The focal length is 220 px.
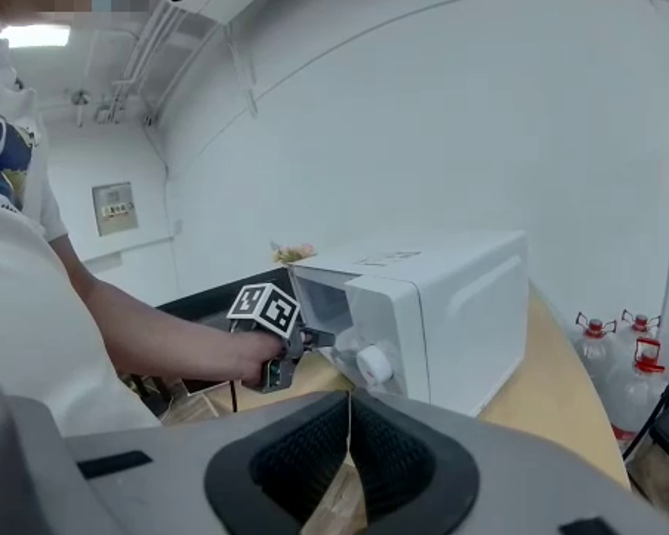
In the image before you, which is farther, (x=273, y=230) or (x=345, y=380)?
(x=273, y=230)

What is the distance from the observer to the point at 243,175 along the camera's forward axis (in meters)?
1.61

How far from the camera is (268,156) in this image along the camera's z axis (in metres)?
1.44

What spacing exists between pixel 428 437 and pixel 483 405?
320 mm

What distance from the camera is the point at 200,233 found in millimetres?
2089

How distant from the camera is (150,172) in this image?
88.63 inches

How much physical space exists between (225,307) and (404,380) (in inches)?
18.04

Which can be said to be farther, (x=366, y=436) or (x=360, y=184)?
(x=360, y=184)

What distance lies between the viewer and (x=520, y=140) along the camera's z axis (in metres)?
0.71

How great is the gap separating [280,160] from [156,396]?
2.33m

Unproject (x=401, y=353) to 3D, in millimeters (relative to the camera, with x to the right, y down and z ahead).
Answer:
(57, 73, 178)

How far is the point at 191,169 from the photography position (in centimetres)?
201.5

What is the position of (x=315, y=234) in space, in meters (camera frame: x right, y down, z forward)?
(-0.114, -0.199, 1.366)

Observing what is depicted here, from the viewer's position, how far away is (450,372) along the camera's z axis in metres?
0.21

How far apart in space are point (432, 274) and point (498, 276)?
0.404 ft

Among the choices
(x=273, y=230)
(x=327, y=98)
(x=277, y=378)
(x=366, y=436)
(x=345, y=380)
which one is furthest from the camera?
(x=273, y=230)

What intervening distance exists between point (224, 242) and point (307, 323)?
1644 millimetres

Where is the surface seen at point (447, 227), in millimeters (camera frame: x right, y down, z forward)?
(525, -191, 966)

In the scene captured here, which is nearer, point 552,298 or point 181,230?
point 552,298

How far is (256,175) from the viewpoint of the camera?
60.18 inches

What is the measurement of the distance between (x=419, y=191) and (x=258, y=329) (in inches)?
37.81

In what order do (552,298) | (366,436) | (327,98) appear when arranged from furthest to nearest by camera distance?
(327,98), (552,298), (366,436)

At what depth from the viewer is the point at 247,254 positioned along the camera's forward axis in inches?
68.89
